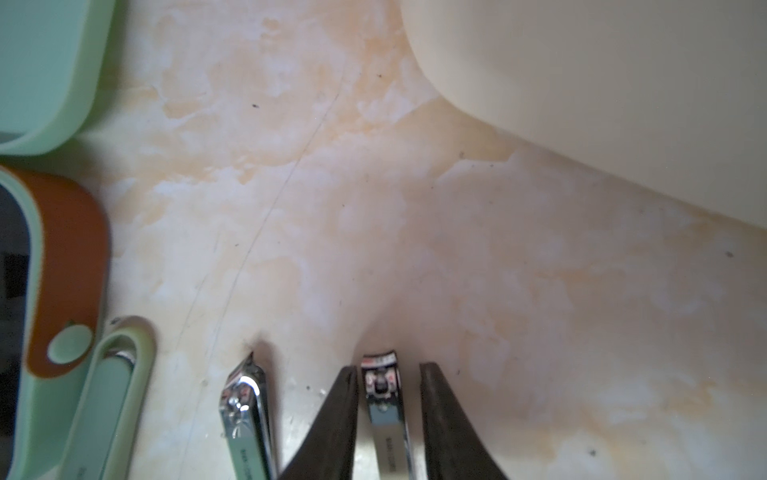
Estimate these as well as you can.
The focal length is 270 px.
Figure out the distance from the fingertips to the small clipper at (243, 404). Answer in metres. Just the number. 0.050
